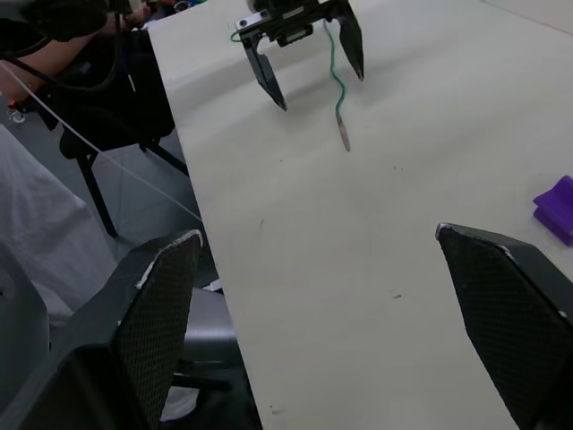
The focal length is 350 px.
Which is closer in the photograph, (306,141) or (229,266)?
(229,266)

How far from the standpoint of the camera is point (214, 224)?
29.8 centimetres

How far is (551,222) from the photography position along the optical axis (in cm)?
21.3

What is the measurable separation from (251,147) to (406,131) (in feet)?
0.49

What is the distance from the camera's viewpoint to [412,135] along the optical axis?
0.30 meters

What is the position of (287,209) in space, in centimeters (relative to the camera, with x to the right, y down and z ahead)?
(0.2, -0.3, 28.9)

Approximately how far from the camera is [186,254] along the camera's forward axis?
0.09 meters

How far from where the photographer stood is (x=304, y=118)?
0.36 m

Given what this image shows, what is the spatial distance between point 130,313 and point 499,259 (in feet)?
0.24

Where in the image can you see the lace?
[338,81]

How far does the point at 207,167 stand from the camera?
35.2cm

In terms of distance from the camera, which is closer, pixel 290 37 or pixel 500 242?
pixel 500 242

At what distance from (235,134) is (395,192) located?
18.6cm

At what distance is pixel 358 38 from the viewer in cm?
32.7

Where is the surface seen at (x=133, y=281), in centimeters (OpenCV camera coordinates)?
(-2.8, 1.3, 6.6)

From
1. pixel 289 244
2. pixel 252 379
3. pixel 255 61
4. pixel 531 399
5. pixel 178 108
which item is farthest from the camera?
pixel 178 108

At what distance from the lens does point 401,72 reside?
36.8 cm

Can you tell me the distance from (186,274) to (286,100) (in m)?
0.33
